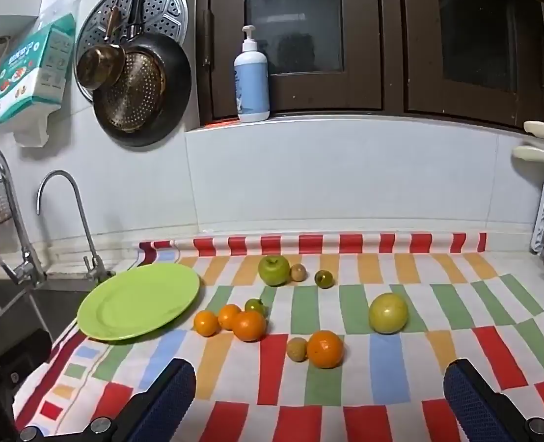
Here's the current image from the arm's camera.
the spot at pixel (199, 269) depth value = 55 cm
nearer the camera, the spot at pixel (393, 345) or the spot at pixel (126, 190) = the spot at pixel (393, 345)
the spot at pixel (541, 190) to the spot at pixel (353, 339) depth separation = 12 cm
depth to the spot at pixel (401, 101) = 52 cm
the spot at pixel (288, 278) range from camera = 49 cm
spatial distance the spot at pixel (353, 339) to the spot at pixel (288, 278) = 17 cm
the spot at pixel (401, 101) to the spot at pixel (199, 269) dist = 50 cm
